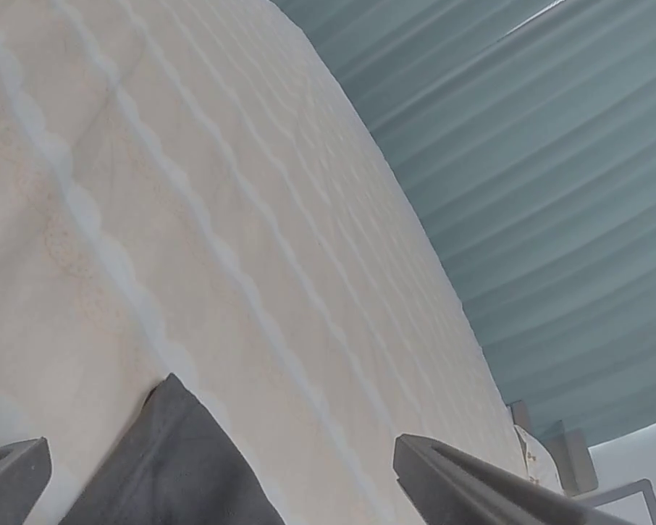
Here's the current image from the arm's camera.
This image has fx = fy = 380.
Find the depth of the surface at (434, 472).
A) 137 mm
B) 231 mm
C) 81 mm
D) 392 mm
C)
Which sits further from the lens, the surface at (401, 61) or the surface at (138, 255)?
A) the surface at (401, 61)
B) the surface at (138, 255)
A)
What depth would a depth sensor at the camera report for the surface at (246, 327)?
A) 209 mm
B) 340 mm
A)
Is distance camera to the surface at (90, 53) smaller than 300 mm?
A) Yes
B) No
A)
Calculate the distance from the surface at (368, 80) to the surface at (418, 11).
A) 310 mm
B) 1108 mm
C) 586 mm
A)
What's the distance from my viewpoint to the surface at (418, 11)?
A) 279 mm
B) 582 mm
C) 1212 mm
C)
What's the depth to the surface at (368, 80)?
A) 1332 mm
B) 739 mm
A)
